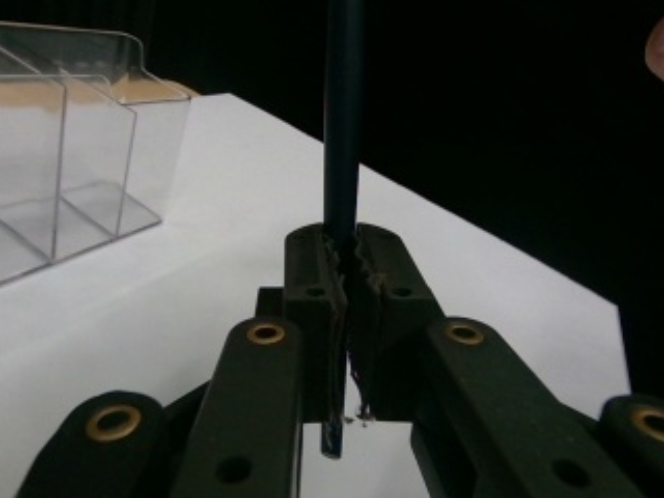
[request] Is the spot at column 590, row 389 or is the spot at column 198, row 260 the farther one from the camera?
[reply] the spot at column 590, row 389
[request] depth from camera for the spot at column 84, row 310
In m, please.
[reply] roughly 0.209m
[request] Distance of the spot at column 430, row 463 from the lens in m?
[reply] roughly 0.071m
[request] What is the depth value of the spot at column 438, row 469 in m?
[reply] roughly 0.069m
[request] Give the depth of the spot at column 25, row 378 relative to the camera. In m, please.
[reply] roughly 0.171m
